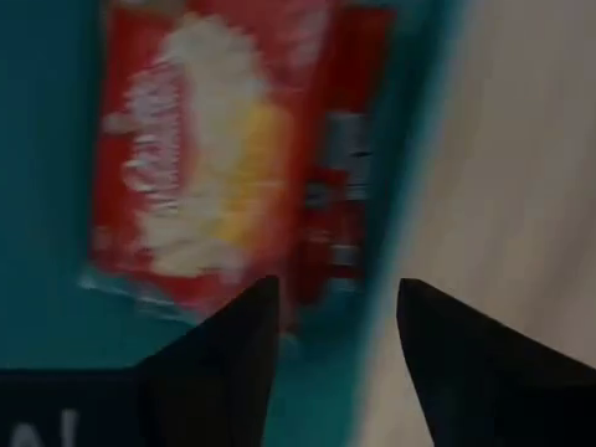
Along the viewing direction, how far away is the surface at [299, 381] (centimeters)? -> Approximately 18.9 cm.
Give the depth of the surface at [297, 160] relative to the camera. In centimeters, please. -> Approximately 17.4 cm.
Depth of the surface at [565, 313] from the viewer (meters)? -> Approximately 0.218 m.
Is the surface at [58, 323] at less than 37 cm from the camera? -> yes
